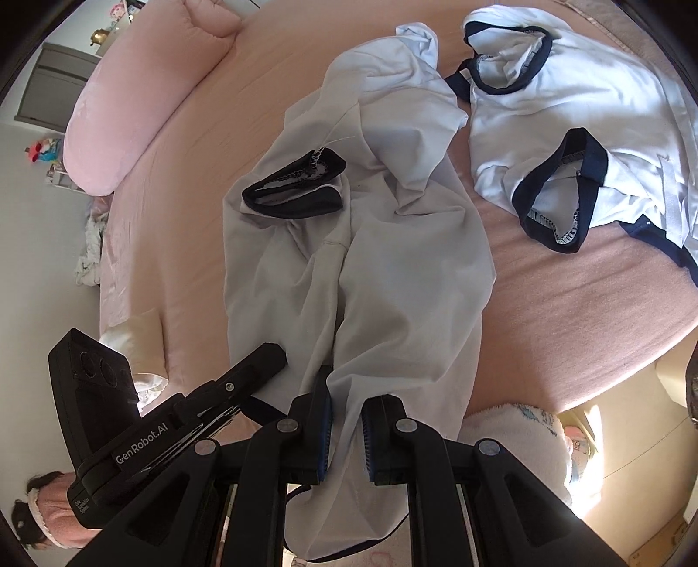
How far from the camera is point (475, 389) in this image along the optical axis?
0.544 feet

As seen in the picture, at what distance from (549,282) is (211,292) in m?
0.358

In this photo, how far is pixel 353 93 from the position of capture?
0.477 feet

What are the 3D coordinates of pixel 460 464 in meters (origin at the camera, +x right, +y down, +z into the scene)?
(0.033, 0.048, 0.063)

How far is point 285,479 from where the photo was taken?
0.063 m

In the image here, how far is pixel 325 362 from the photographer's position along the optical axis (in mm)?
119

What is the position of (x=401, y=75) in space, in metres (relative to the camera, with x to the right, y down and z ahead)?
(0.039, -0.167, 0.141)

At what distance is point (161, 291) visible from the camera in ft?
1.310

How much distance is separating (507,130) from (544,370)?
182mm

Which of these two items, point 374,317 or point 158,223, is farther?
point 158,223

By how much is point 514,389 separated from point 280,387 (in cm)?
15.4

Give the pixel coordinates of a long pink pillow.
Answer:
(144, 100)

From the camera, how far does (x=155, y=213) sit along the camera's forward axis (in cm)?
47.1

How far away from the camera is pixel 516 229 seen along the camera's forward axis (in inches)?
6.27

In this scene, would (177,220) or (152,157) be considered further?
(152,157)

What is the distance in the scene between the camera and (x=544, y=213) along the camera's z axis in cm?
13.6

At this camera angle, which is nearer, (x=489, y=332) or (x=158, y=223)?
(x=489, y=332)

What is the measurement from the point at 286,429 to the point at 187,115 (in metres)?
0.816

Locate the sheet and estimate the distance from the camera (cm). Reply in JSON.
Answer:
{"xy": [567, 314], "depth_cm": 13.8}
